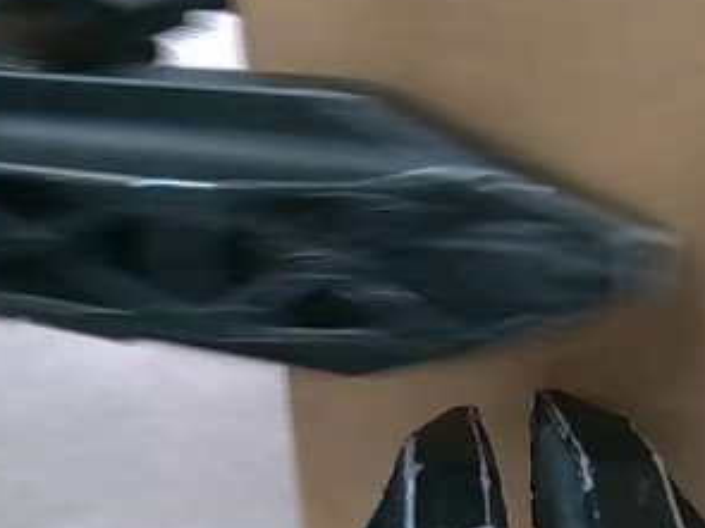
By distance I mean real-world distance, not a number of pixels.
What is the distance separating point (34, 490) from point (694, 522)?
0.176 m

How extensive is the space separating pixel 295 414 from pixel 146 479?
0.105m

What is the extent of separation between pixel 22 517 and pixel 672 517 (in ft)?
0.561

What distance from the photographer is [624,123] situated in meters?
0.086

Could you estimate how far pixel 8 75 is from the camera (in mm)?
101

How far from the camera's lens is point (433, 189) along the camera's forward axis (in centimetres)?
8.1

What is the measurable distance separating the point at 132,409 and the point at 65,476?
0.022m

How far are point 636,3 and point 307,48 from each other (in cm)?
3.1

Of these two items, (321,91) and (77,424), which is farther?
(77,424)

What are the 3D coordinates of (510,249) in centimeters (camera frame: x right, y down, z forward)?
(1.4, -0.1, 8.1)

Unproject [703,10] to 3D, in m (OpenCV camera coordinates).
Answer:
(0.030, -0.022, 0.080)

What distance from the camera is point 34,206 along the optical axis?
0.097 m

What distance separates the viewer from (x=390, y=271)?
0.084m

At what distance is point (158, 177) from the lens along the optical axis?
87mm

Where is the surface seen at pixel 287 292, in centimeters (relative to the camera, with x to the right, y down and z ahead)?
(-0.6, 0.3, 8.8)

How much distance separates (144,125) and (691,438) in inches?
2.32

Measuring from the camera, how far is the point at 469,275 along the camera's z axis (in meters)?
0.082

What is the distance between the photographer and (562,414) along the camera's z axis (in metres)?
0.082

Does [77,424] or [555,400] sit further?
[77,424]

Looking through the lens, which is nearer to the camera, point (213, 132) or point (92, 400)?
point (213, 132)

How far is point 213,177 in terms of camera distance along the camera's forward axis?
8.5 cm
